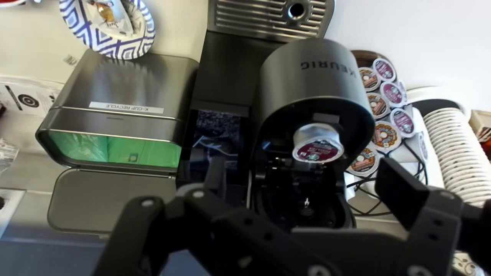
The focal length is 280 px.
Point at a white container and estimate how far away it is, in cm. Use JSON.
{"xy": [317, 143], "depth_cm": 27.4}
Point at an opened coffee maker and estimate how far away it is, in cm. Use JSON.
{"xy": [303, 78], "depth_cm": 26.7}
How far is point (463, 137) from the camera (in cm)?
60.2
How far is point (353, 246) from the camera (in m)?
0.089
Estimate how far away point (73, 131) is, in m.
0.441
